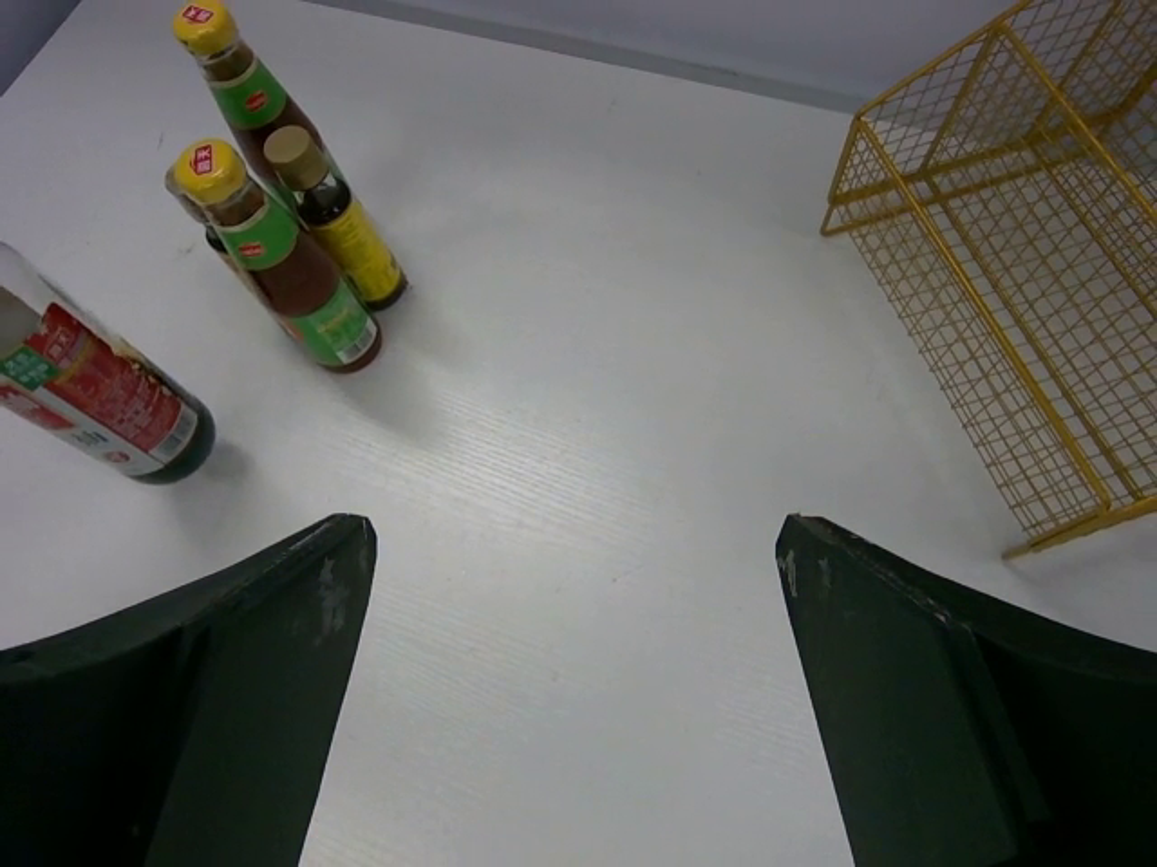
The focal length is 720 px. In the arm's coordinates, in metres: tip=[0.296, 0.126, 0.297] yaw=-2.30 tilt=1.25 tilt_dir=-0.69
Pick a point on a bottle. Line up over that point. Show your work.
Bottle: pixel (75, 380)
Spot straight below the gripper: (628, 658)
Gap right in the picture: about -0.272 m
Gap up in the picture: about 0.123 m
Picture right, in the arm's axes = (cos(yaw), sin(yaw)) = (cos(-2.30), sin(-2.30)) = (-0.666, -0.746)
Picture up, in the arm's axes = (-sin(yaw), cos(yaw)) = (0.746, -0.666)
Move = gap right * picture right + gap up * picture up = -0.272 * (-0.666, -0.746) + 0.123 * (0.746, -0.666) = (0.273, 0.121) m
New position = tip + move = (0.296, 0.126) + (0.273, 0.121) = (0.569, 0.247) m
Distance to move = sqrt(0.273^2 + 0.121^2) = 0.299 m
Lined up already (within 0.02 m)? 0.299 >= 0.02, so no
